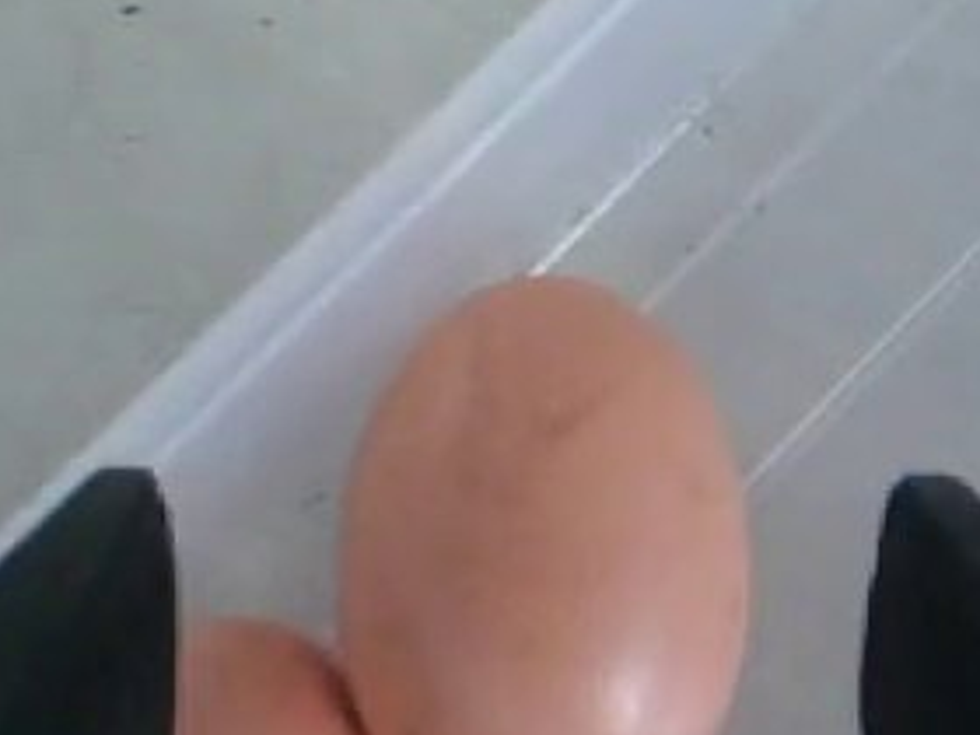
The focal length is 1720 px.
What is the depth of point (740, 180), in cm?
21.7
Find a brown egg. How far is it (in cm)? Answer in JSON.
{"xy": [540, 512], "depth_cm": 16.1}
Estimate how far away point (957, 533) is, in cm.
10.6
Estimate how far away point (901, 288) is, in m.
0.211
